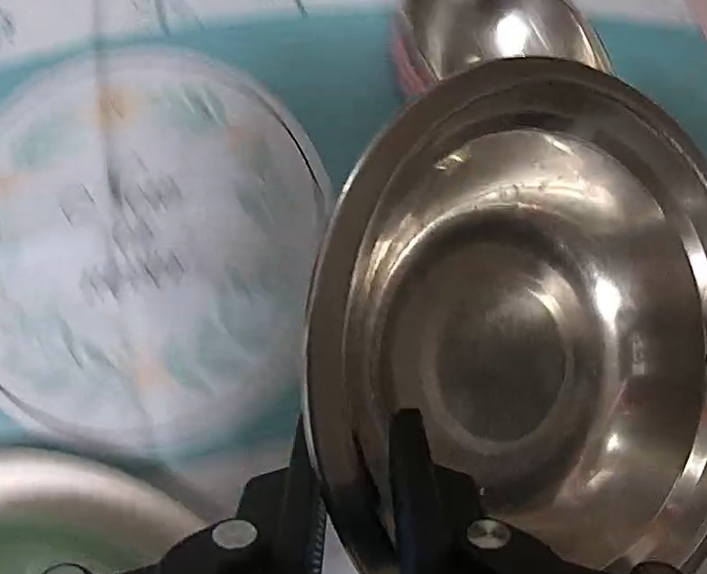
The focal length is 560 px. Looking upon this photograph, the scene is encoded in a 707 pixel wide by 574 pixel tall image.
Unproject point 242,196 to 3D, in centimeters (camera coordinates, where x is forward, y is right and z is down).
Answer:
(25.8, -5.3, -4.3)

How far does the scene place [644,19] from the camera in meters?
0.370

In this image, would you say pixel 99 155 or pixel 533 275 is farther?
pixel 99 155

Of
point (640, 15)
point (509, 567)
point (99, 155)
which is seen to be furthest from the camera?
point (640, 15)

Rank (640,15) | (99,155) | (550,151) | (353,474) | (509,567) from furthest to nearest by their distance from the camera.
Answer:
(640,15)
(99,155)
(550,151)
(353,474)
(509,567)

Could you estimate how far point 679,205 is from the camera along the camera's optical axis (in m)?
0.152

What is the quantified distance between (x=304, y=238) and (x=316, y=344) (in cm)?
16.5

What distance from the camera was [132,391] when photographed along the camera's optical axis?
0.744ft

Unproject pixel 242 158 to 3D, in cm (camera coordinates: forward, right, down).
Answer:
(26.2, -5.4, -6.3)

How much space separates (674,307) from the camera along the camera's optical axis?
0.159 meters

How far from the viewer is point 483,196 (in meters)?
0.159

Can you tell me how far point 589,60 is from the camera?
0.843 feet

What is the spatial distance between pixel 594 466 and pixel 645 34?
0.365 m

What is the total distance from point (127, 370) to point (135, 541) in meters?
0.075

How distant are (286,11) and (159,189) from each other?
129 millimetres

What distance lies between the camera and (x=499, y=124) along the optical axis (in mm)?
141

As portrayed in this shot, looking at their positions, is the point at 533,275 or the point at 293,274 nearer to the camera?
the point at 533,275

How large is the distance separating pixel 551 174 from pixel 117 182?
0.192 metres

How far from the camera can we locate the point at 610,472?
158 mm

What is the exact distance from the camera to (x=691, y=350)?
0.506 feet

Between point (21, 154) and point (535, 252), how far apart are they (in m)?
0.238

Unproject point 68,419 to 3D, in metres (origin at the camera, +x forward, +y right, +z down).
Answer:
(0.217, -0.126, 0.058)

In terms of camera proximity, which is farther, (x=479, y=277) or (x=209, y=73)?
(x=209, y=73)
